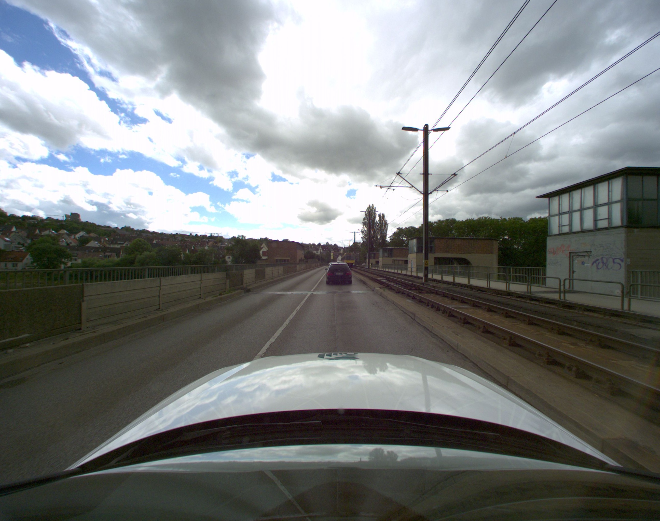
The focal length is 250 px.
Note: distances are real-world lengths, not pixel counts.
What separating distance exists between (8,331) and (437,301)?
9856 mm

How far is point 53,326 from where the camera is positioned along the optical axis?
4.32 meters

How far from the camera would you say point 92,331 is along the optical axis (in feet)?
15.0

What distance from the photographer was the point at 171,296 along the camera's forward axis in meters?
7.44

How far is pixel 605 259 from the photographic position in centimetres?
1144

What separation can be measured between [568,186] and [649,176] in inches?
103

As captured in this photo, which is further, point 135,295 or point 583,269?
point 583,269

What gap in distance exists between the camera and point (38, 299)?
4.14 meters

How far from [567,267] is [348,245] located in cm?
5487

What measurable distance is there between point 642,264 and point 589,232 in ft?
7.44

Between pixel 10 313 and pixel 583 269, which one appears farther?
pixel 583 269

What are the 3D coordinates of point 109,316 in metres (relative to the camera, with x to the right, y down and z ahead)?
(-4.90, 1.23, 5.39)

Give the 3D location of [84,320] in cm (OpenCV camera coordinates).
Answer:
(-488, 119, 481)

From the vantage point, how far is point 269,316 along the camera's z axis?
671cm

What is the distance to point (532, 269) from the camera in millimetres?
15727

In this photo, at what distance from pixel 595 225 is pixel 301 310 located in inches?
581

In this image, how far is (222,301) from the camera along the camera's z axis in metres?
9.32

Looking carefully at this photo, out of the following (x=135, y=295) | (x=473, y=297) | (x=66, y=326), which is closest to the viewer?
(x=66, y=326)

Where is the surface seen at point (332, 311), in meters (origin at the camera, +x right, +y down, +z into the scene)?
(-0.06, 1.56, 7.45)

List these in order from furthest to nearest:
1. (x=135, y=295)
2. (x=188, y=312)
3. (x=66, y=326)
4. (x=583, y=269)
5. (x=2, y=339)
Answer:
1. (x=583, y=269)
2. (x=188, y=312)
3. (x=135, y=295)
4. (x=66, y=326)
5. (x=2, y=339)

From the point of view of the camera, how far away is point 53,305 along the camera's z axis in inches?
170

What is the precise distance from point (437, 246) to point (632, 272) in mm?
27212

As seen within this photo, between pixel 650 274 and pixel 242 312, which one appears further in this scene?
pixel 650 274
